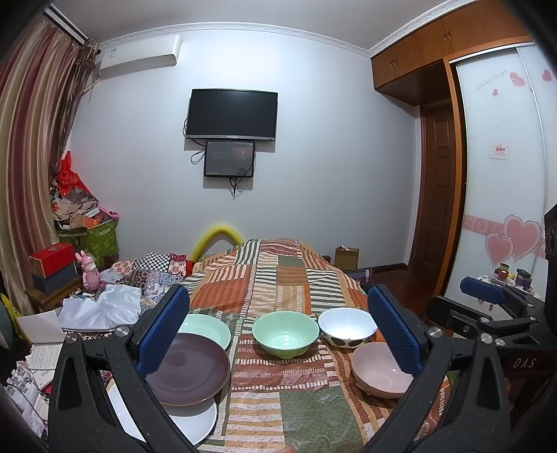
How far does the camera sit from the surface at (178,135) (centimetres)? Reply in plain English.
In camera coordinates, the surface at (178,135) has a depth of 153.4 centimetres.

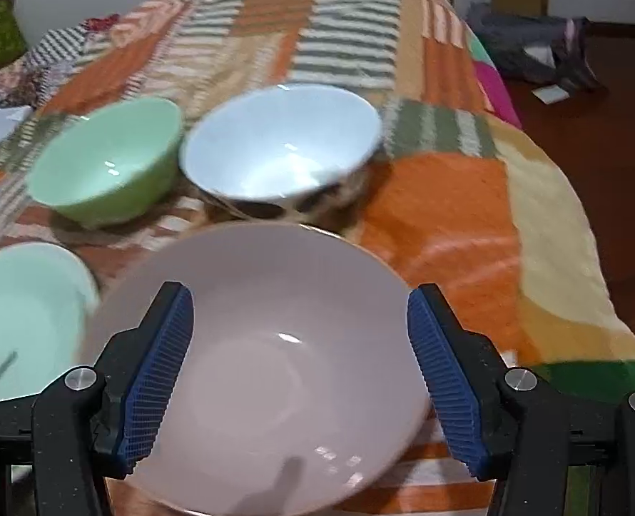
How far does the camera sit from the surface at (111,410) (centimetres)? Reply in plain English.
In camera coordinates, the surface at (111,410) has a depth of 7.2 centimetres.

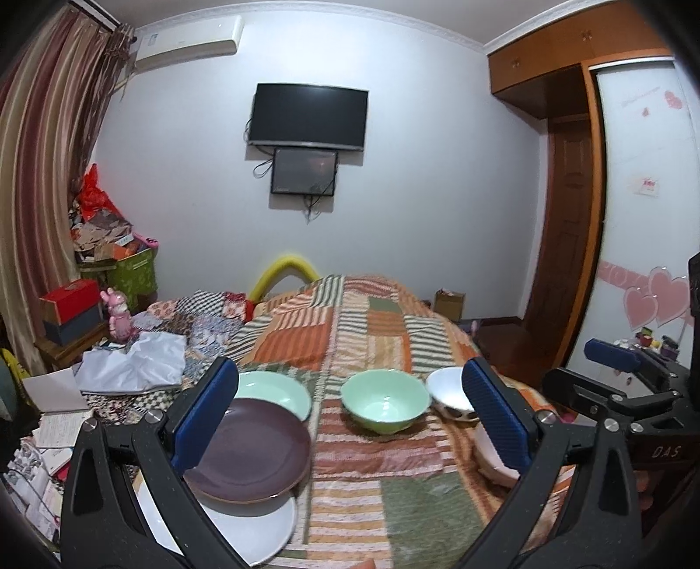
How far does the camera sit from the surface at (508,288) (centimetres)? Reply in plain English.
In camera coordinates, the surface at (508,288) has a depth of 218.1 centimetres.

